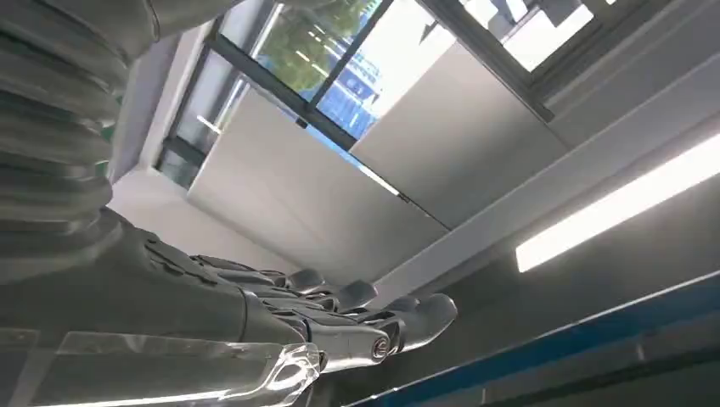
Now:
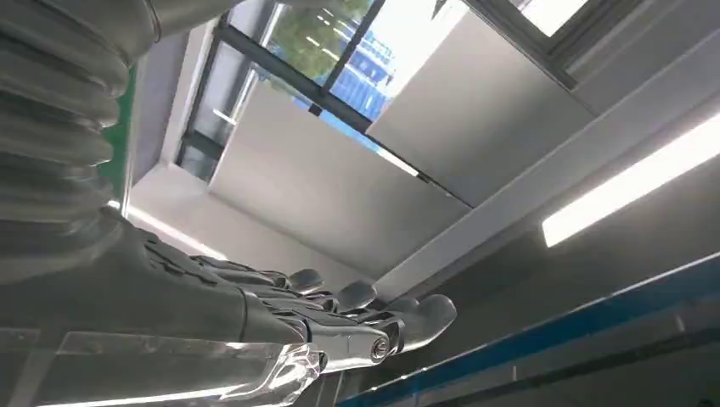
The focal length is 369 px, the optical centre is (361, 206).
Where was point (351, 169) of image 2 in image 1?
[334, 184]
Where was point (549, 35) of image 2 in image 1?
[529, 70]
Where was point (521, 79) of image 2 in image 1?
[502, 109]
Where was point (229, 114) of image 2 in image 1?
[213, 121]
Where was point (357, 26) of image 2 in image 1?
[347, 46]
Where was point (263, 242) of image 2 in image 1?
[239, 253]
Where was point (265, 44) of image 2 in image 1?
[254, 55]
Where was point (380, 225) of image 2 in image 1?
[359, 242]
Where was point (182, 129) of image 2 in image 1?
[164, 133]
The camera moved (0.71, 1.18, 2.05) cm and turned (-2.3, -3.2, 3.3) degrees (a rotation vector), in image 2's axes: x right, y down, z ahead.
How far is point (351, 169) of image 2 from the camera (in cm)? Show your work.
Same point in image 1: (334, 184)
Lens distortion: small
Without the rotation = (334, 184) rotated by (2.3, 3.2, -3.3) degrees = (353, 170)
Parallax in x = 353 − 351 = 2 px, too small to triangulate
Depth by eye ≈ 347.2 cm
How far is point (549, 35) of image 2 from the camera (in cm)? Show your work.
Same point in image 1: (529, 70)
Lens distortion: small
Without the rotation = (529, 70) rotated by (2.3, 3.2, -3.3) degrees = (549, 38)
Parallax in y = 38 − 35 = 3 px, too small to triangulate
Depth by eye ≈ 254.3 cm
